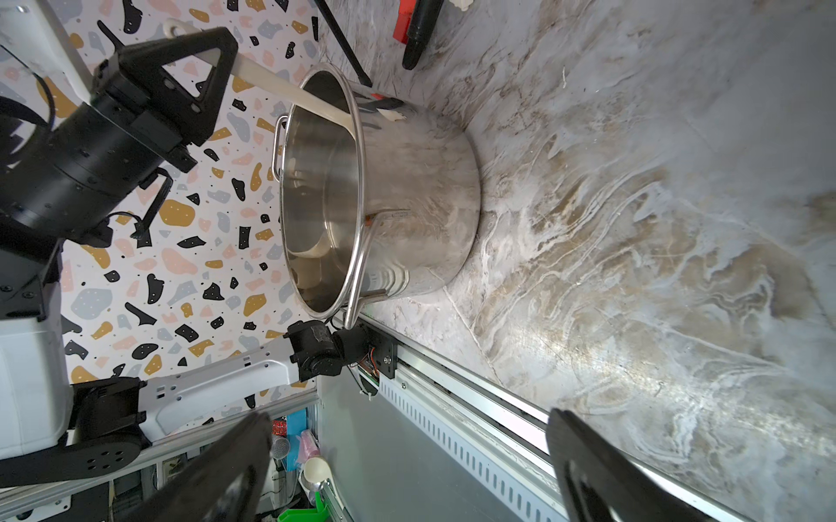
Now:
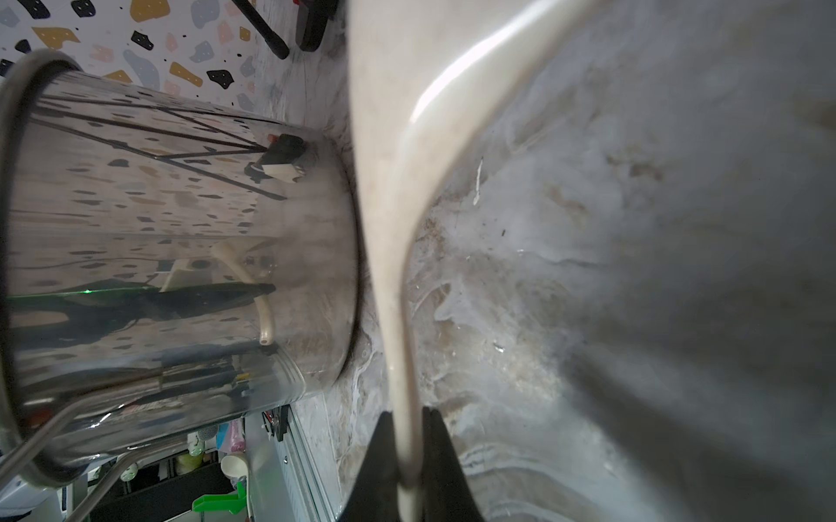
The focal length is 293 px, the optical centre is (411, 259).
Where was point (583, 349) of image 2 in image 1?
[636, 109]
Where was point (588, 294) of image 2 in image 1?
[633, 87]
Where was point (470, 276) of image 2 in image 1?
[568, 121]
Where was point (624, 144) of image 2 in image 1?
[633, 27]
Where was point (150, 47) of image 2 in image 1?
[244, 108]
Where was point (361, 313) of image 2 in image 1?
[484, 199]
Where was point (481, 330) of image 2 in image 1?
[581, 141]
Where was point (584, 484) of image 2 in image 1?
[652, 163]
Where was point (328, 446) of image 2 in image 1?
[458, 324]
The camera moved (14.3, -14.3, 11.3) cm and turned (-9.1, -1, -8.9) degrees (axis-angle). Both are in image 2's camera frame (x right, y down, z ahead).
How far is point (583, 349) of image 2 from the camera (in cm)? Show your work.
Same point in image 1: (636, 109)
Lens distortion: small, but non-square pixels can throw off triangulation
Depth ≈ 9.5 cm
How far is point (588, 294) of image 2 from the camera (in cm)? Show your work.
Same point in image 1: (633, 87)
Lens distortion: small, but non-square pixels can throw off triangulation
Depth ≈ 9.3 cm
